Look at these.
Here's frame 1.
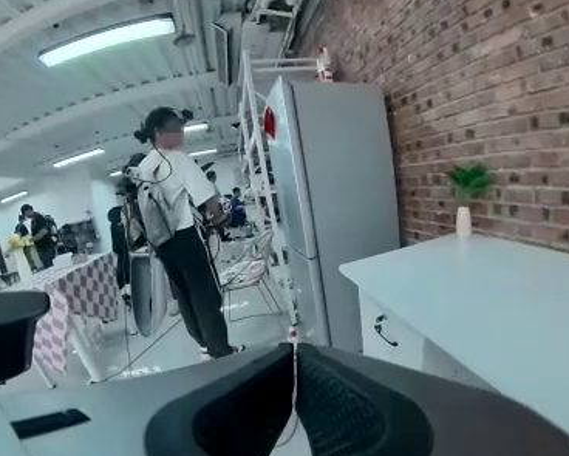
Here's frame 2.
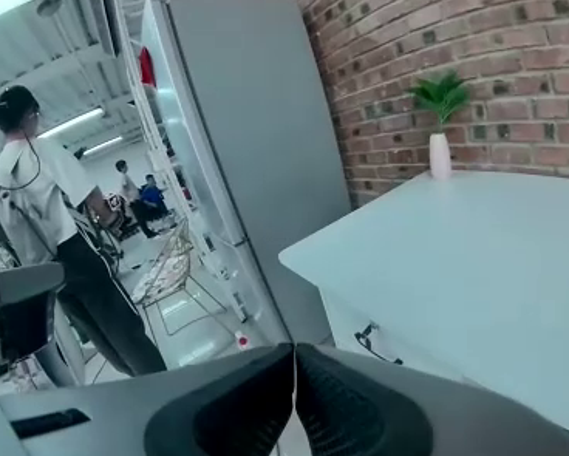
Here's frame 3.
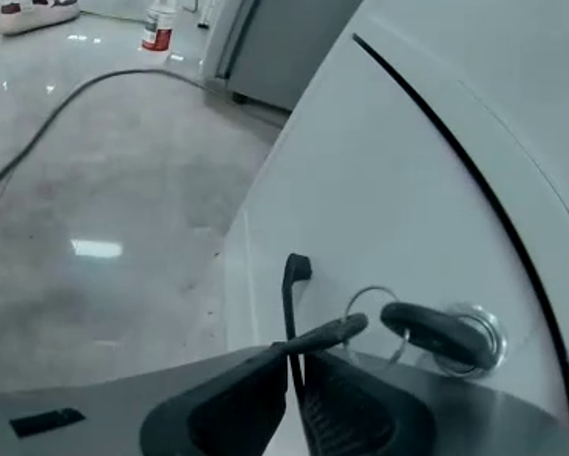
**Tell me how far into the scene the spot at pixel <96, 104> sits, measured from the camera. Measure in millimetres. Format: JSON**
{"answer_mm": 325}

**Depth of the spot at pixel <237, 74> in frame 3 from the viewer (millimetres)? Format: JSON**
{"answer_mm": 433}

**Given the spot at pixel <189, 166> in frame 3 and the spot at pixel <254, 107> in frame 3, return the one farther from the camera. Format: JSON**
{"answer": "spot at pixel <254, 107> in frame 3"}

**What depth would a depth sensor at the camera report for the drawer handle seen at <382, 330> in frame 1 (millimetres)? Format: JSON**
{"answer_mm": 632}

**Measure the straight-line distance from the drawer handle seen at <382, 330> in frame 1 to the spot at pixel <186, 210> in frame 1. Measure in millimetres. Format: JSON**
{"answer_mm": 1058}

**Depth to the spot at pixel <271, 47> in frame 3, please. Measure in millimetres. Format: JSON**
{"answer_mm": 391}

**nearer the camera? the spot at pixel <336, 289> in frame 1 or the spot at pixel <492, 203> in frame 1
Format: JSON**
{"answer": "spot at pixel <492, 203> in frame 1"}

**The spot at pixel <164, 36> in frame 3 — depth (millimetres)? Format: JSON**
{"answer_mm": 403}

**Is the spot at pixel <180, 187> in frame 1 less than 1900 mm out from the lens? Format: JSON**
{"answer": true}

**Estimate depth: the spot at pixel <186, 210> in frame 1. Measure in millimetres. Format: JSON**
{"answer_mm": 1182}

